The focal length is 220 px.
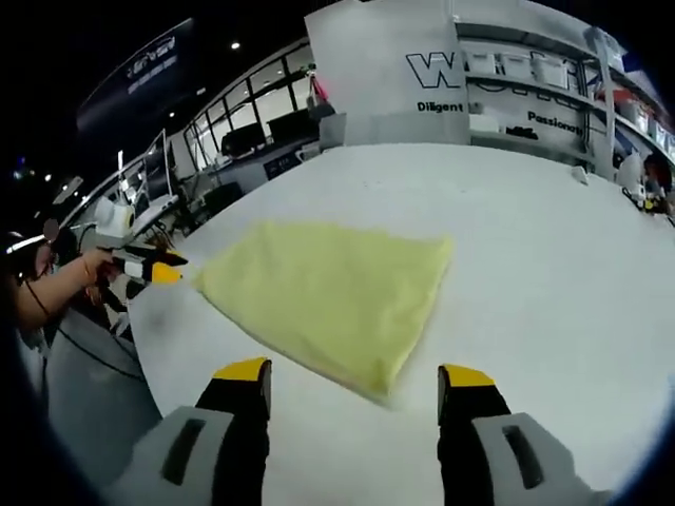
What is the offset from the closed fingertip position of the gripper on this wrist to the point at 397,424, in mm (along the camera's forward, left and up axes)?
(3, -25, -65)

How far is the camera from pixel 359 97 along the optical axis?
2.126 meters

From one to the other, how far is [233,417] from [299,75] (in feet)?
13.520

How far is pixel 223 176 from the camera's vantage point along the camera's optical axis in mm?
2294

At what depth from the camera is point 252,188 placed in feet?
7.213

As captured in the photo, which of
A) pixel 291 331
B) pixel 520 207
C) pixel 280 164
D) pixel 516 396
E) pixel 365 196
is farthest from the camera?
pixel 280 164

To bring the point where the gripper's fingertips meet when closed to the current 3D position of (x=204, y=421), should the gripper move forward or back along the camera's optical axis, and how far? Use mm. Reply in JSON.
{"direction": "back", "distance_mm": 80}

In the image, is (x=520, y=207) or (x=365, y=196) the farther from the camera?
(x=365, y=196)

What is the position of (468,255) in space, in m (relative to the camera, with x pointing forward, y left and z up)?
(0.256, -0.154, 0.009)

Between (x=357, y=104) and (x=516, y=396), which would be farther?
(x=357, y=104)

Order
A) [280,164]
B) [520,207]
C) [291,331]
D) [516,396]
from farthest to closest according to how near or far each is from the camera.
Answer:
[280,164] > [520,207] > [291,331] > [516,396]

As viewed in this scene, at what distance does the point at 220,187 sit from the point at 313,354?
9.062 ft

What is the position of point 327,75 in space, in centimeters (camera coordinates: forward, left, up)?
(201.0, 26.0, 231.3)

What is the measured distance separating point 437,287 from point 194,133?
6590mm

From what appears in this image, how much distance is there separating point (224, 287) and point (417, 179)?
18.47 inches

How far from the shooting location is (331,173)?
67.7 centimetres

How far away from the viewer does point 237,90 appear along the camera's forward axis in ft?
10.185

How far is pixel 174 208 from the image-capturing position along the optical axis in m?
0.574

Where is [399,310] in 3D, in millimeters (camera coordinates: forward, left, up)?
(215, -50, -47)

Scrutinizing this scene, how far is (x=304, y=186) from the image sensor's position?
2.041ft

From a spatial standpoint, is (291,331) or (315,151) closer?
(291,331)

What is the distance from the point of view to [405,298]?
22.3 centimetres

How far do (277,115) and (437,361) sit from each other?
4341 mm

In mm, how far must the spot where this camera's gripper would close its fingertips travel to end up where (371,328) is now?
79

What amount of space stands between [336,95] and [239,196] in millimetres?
1714

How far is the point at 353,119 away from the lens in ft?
7.655

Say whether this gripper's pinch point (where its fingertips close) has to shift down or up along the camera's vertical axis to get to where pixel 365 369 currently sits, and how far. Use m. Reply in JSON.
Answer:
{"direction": "down", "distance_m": 0.035}
